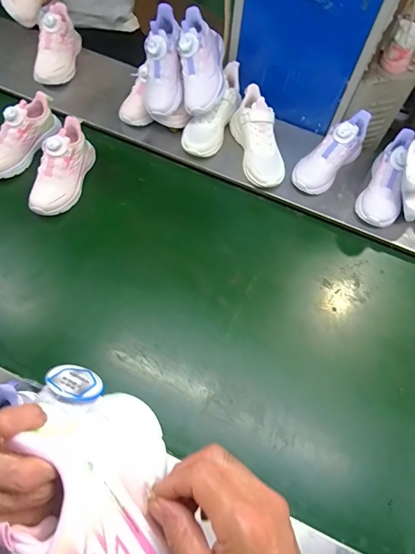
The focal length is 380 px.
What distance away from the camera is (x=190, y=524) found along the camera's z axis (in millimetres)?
251

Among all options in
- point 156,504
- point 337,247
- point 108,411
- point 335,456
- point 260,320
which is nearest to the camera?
point 156,504

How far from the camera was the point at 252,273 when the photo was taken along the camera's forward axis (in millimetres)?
780

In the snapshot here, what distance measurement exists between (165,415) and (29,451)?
41.3cm

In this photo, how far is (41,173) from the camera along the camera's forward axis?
80.3cm

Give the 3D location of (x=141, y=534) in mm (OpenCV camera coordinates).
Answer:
(-45, 177, 262)

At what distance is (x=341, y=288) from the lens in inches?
31.30

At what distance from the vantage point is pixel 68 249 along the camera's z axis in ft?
2.591

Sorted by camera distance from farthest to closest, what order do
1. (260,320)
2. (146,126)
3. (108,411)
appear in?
(146,126), (260,320), (108,411)

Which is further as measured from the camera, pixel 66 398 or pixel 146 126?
pixel 146 126

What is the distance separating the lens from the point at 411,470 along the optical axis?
0.632m

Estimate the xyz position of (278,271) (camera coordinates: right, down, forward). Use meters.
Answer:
(0.150, -0.011, 0.787)

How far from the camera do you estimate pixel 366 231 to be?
0.860 m

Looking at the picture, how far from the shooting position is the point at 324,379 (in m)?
0.705

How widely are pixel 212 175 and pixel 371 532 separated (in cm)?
75.0

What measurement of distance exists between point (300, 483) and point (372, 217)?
0.542 metres

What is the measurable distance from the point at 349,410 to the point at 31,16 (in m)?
1.254

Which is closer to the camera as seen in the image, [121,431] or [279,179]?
[121,431]

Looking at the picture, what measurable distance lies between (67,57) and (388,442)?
1153 mm

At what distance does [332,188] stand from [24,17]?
94.5cm

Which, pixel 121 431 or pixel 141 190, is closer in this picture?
pixel 121 431

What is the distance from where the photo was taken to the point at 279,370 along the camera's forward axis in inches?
28.01

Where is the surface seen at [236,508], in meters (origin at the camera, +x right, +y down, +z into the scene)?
(0.017, 0.139, 0.228)
